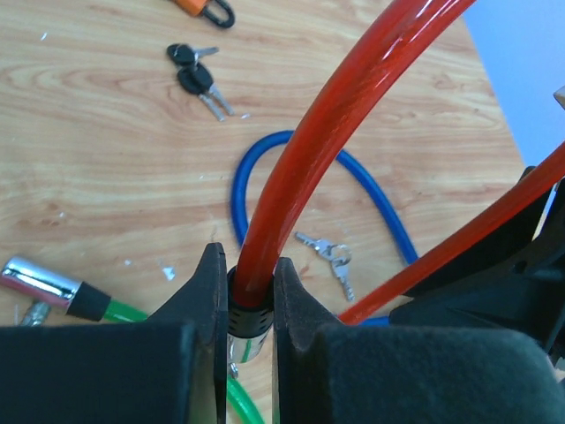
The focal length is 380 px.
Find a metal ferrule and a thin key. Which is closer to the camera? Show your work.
Metal ferrule: at (25, 276), depth ≈ 20.5 cm
Thin key: at (201, 75), depth ≈ 32.1 cm
Comparison: 20.5 < 32.1
Closer: metal ferrule
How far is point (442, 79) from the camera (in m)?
0.564
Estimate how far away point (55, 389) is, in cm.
3.2
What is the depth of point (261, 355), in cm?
28.2
